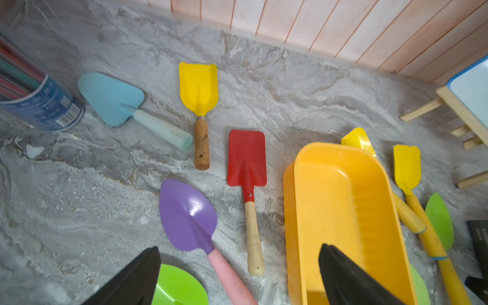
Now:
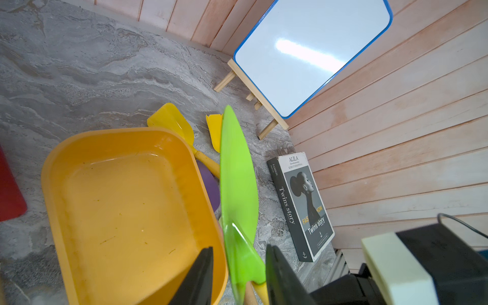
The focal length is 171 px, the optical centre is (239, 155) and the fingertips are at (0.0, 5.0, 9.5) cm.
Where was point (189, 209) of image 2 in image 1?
[365, 234]
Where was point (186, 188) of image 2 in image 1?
[367, 212]
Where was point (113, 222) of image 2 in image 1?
[305, 214]
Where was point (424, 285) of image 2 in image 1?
out of view
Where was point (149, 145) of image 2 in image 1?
[339, 161]
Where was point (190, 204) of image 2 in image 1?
[368, 229]
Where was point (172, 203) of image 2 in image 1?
[348, 220]
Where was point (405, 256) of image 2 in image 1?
out of view
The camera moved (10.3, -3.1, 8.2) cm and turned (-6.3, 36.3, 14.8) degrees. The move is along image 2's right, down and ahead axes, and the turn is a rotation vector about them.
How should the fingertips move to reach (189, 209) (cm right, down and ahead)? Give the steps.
Same point in image 1: (365, 234)
Lens distortion: small
Without the rotation = (365, 234) rotated by (6.3, -36.3, -14.8) degrees = (248, 184)
Parallax in x = 248 − 189 = 59 px
Pixels from centre = 248 − 239 = 9 px
Depth = (focal length × move right − pixels from centre × move ahead) ÷ parallax = (171 × 10.3 − 9 × 8.2) ÷ 59 = (1761.3 − 73.8) ÷ 59 = 1687.5 ÷ 59 = 28.6 cm
Right of the camera ≈ -8.3 cm
Down from the camera ≈ 8.3 cm
From the fingertips = (right, down, depth) − fingertips = (-8.3, 8.3, 28.6) − (0.0, 5.0, 9.5) = (-8.3, 3.3, 19.1) cm
Between the fingers? no
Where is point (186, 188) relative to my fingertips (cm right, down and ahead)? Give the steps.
Same point in image 1: (367, 212)
Lens distortion: small
Without the rotation = (367, 212) rotated by (6.3, -36.3, -14.8) degrees = (246, 168)
Parallax in x = 246 − 186 = 60 px
Pixels from centre = 246 − 239 = 7 px
Depth = (focal length × move right − pixels from centre × move ahead) ÷ parallax = (171 × 10.3 − 7 × 8.2) ÷ 60 = (1761.3 − 57.4) ÷ 60 = 1703.9 ÷ 60 = 28.4 cm
Right of the camera ≈ -8.8 cm
Down from the camera ≈ 5.1 cm
From the fingertips = (right, down, depth) − fingertips = (-8.8, 5.1, 28.4) − (0.0, 5.0, 9.5) = (-8.8, 0.1, 18.9) cm
Between the fingers? no
